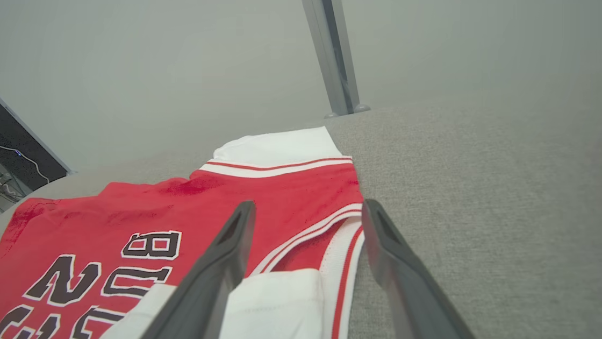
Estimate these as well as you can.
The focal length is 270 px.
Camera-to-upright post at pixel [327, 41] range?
Approximately 22.3 inches.
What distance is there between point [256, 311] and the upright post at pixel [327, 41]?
Approximately 22.0 inches.
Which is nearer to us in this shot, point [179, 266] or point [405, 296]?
Point [405, 296].
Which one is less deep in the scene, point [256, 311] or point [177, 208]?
Point [256, 311].
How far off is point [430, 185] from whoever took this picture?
Approximately 7.3 inches.
